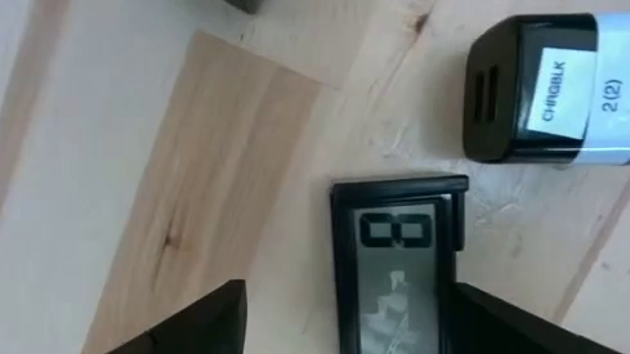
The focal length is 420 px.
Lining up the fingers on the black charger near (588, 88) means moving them 47 millimeters right and 53 millimeters up.
